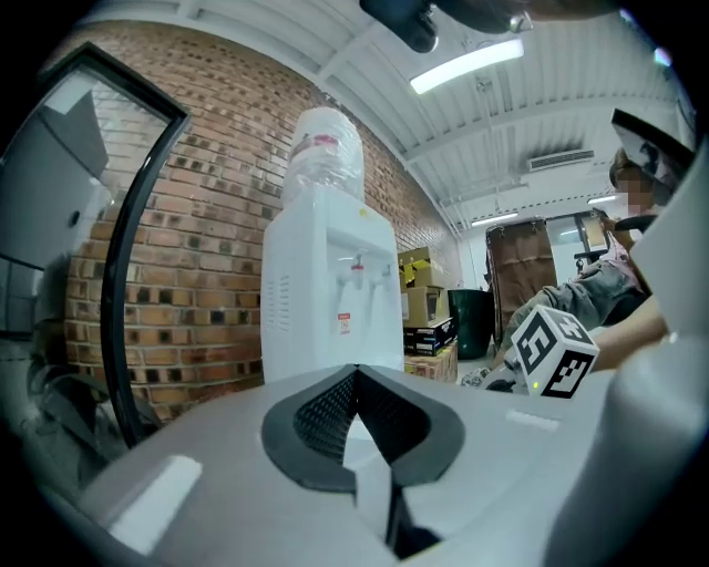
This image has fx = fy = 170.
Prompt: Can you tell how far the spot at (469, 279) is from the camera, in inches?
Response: 185.3 in.

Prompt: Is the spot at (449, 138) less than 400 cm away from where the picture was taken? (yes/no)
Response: Yes.

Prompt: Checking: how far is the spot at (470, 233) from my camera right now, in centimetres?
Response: 466.7 cm.

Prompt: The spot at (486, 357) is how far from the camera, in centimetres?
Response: 125.9 cm.

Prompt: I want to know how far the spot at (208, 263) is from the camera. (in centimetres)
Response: 44.3 cm.

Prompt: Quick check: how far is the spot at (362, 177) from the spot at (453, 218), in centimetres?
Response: 498.4 cm.

